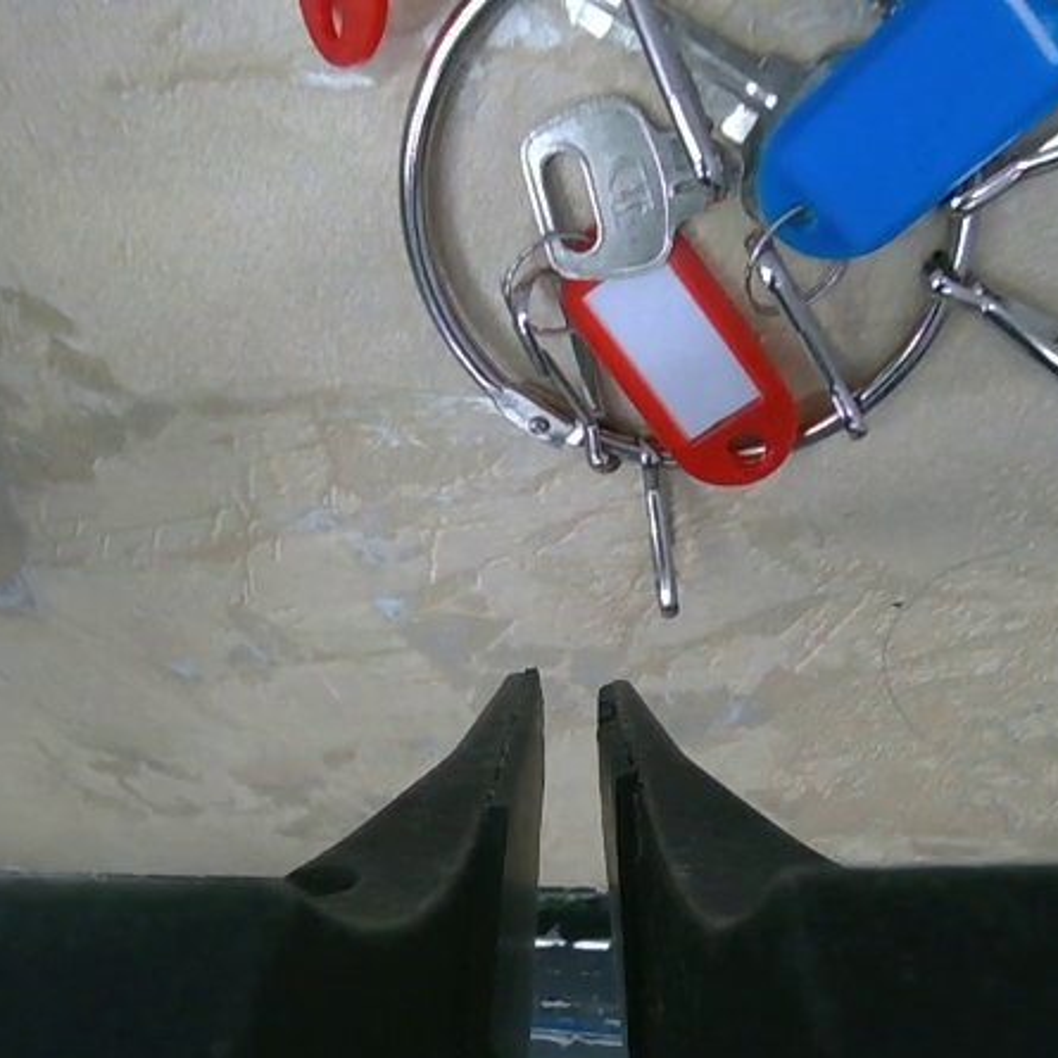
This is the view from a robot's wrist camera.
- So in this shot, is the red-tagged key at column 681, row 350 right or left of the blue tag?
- left
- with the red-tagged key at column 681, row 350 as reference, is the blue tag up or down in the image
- up
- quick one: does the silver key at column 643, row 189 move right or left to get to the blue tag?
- right
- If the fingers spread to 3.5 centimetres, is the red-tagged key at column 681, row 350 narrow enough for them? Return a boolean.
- true
